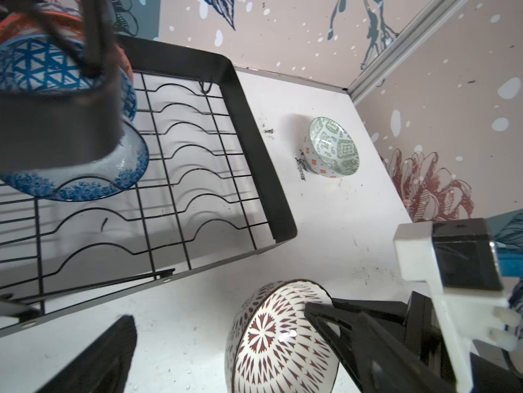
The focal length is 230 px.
Input: Which way must the salmon bowl located at (11,24) move to reach the grey-green bowl located at (333,147), left or right?
Output: Right.
Input: In the camera view, which way is the blue-white floral bowl located at (117,174) from the grey-green bowl located at (333,147): left or right?
Output: Left.
Input: To get to the blue-white floral bowl located at (117,174) in this view, which way must the dish rack located at (256,145) slide, left or right?
Output: Left.
